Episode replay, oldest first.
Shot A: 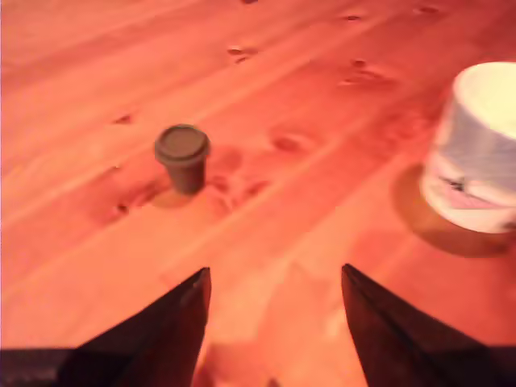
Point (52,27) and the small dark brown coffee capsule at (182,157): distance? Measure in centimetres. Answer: about 30.0 cm
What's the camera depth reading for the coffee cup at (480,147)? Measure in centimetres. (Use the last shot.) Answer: about 20.1 cm
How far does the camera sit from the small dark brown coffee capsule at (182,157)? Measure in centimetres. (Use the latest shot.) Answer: about 23.2 cm
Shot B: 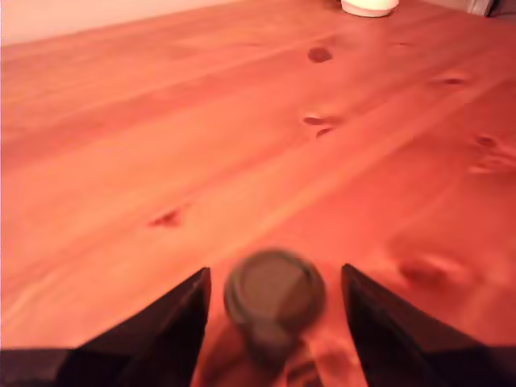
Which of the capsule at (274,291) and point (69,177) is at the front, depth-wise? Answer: the capsule at (274,291)
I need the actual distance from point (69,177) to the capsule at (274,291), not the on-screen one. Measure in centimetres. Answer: about 16.5 cm
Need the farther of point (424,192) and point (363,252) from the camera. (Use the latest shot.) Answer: point (424,192)
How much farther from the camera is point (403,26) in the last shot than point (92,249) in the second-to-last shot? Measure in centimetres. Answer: 24.7 cm
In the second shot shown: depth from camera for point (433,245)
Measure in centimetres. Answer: about 19.6 cm
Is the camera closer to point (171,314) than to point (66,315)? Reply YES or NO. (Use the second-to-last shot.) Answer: YES
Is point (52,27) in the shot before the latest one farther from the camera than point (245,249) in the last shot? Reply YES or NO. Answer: YES
